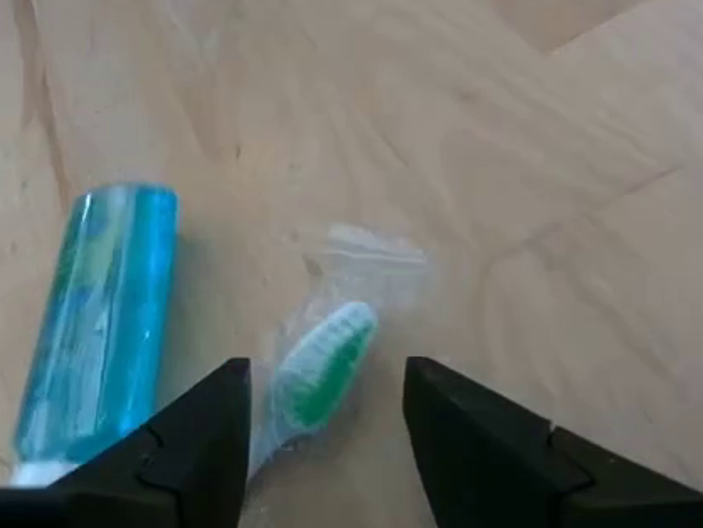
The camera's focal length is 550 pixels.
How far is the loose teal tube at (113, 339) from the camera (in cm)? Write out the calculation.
Actual span ≈ 2.8 cm
Edges: (43, 322), (162, 352)
Apparent span = sqrt((162 - 43)^2 + (352 - 322)^2) = 123 px
Depth = focal length * actual span / apparent span = 550 * 2.8 / 123 = 12.5 cm
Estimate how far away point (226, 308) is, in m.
0.13
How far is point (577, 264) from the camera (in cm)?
10.9
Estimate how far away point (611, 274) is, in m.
0.11
